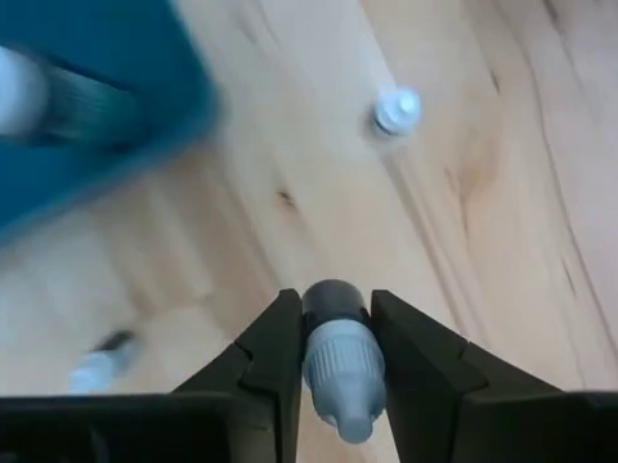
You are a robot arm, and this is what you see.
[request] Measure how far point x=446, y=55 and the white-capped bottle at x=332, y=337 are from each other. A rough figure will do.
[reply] Approx. 17cm.
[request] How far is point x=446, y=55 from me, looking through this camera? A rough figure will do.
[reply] Approx. 20cm.
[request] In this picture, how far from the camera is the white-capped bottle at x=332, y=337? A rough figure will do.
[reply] Approx. 8cm.
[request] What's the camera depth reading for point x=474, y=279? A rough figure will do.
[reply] Approx. 22cm.
